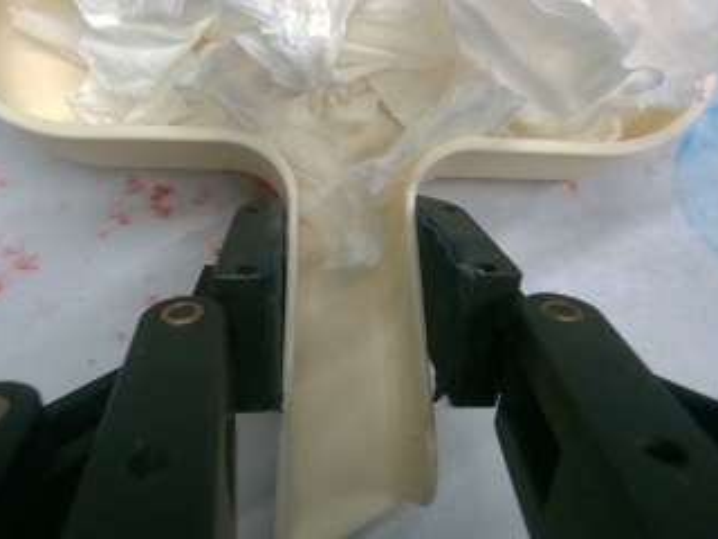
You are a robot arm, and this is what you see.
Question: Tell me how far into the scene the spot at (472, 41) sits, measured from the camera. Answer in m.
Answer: Estimated at 0.096 meters.

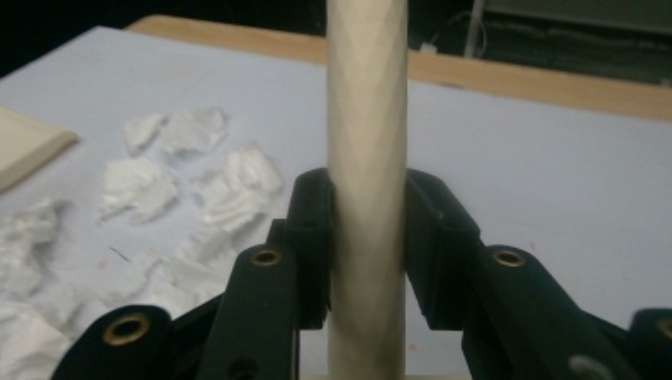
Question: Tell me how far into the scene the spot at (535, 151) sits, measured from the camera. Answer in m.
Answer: Estimated at 0.305 meters.

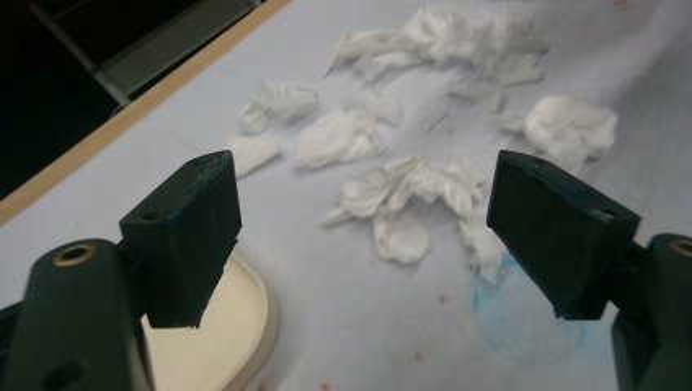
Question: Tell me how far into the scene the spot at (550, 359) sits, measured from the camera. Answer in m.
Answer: Estimated at 0.145 meters.

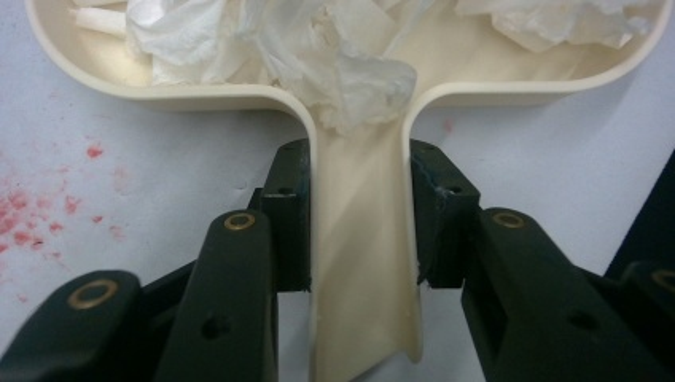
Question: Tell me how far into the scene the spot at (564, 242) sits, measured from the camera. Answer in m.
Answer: Estimated at 0.110 meters.

